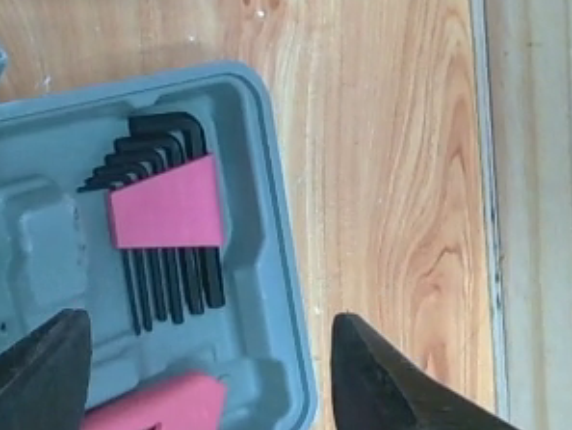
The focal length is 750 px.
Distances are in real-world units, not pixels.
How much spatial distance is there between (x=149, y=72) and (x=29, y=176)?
0.05m

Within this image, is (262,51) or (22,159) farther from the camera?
(262,51)

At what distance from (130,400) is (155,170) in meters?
0.07

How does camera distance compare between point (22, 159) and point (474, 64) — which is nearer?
point (22, 159)

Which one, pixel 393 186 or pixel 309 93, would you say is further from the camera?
pixel 393 186

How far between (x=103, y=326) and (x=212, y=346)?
3.9 cm

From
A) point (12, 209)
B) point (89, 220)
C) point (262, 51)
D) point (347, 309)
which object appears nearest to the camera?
point (12, 209)

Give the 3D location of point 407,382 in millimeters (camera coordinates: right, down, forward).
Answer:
(17, 23, 105)

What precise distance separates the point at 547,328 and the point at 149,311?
0.18 metres

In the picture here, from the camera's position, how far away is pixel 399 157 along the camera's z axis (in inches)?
11.53

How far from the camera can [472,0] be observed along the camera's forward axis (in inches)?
12.24

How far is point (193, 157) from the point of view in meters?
0.22

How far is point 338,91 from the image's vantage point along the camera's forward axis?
270 mm

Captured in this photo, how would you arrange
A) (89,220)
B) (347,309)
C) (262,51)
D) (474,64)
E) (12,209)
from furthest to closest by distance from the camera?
(474,64), (347,309), (262,51), (89,220), (12,209)

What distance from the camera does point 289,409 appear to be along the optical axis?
238 mm

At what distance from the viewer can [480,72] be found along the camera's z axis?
12.42 inches

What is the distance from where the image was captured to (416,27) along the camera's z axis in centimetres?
29.3

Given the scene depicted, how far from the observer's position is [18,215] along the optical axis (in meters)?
0.18

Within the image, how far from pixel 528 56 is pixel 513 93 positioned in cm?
1.6

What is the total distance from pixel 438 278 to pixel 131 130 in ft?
0.51

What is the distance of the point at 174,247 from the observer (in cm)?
21.9

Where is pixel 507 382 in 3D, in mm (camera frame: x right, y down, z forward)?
(99, 75, 341)

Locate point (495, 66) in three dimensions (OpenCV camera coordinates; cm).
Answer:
(8.5, -6.0, 31.0)
